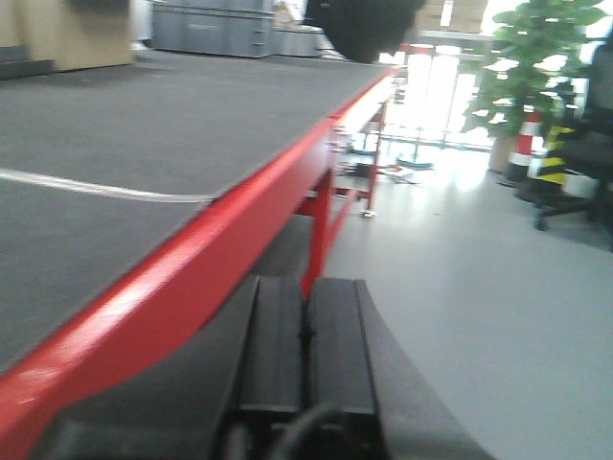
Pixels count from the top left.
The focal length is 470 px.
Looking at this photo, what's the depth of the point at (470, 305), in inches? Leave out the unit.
80.6
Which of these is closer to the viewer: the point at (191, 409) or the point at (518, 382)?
point at (191, 409)
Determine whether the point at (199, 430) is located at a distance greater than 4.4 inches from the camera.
no
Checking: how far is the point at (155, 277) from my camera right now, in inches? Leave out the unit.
15.1
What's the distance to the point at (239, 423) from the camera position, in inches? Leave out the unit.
2.5
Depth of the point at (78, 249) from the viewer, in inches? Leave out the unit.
16.4
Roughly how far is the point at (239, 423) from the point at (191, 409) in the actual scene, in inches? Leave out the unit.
0.3
